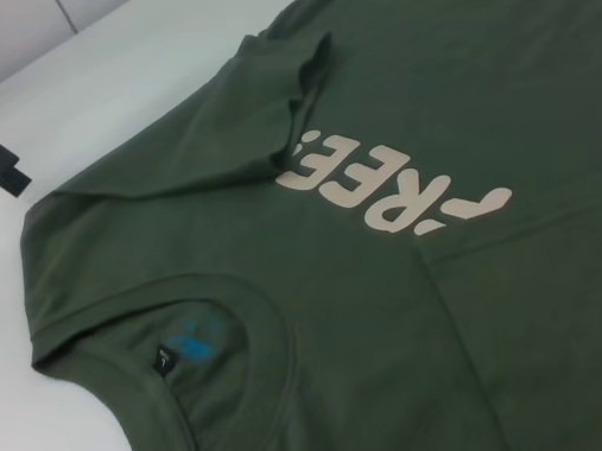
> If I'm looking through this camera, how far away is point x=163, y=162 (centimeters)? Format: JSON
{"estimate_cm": 53.1}
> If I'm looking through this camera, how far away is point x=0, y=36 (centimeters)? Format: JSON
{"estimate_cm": 84.7}
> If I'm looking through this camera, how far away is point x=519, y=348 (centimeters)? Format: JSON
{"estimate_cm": 29.7}
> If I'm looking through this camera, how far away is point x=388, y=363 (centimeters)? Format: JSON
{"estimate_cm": 31.5}
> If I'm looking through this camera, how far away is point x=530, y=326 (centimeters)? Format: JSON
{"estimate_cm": 30.3}
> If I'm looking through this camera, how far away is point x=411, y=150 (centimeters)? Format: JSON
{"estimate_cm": 43.3}
